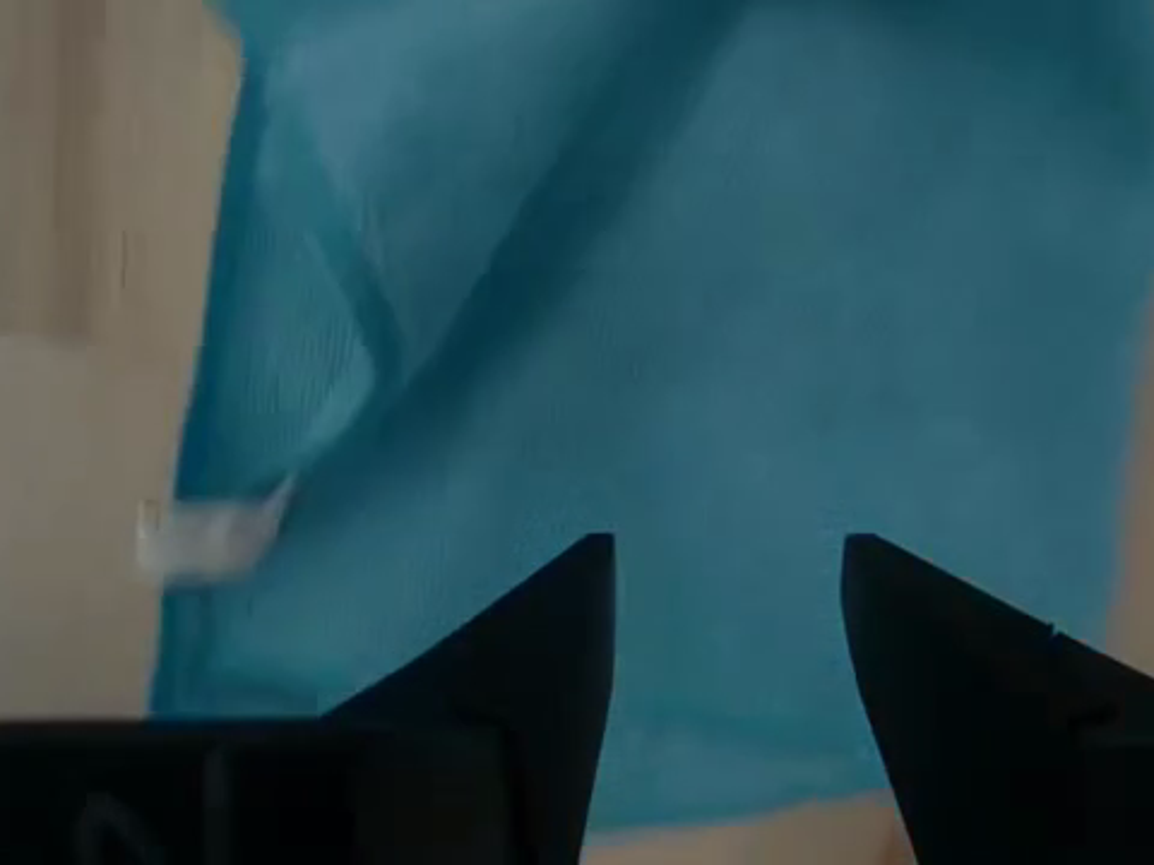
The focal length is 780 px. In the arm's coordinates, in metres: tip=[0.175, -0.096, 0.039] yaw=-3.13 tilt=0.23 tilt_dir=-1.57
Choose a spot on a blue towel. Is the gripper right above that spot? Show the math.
Blue towel: pixel (724, 484)
Where the gripper would land: (719, 503)
Error right in the image: about 0.001 m
Error up in the image: about 0.004 m
Image right, in the arm's axes = (cos(yaw), sin(yaw)) = (cos(-3.13), sin(-3.13)) = (-1.000, -0.012)
Image up, in the arm's axes = (-sin(yaw), cos(yaw)) = (0.012, -1.000)
Move = error right * image right + error up * image up = 0.001 * (-1.000, -0.012) + 0.004 * (0.012, -1.000) = (-0.001, -0.004) m
Target = tip + move = (0.175, -0.096) + (-0.001, -0.004) = (0.174, -0.100) m
Length of the move = sqrt((-0.001)^2 + (-0.004)^2) = 0.004 m
Lined up (within 0.02 m)? 0.004 < 0.02, so yes
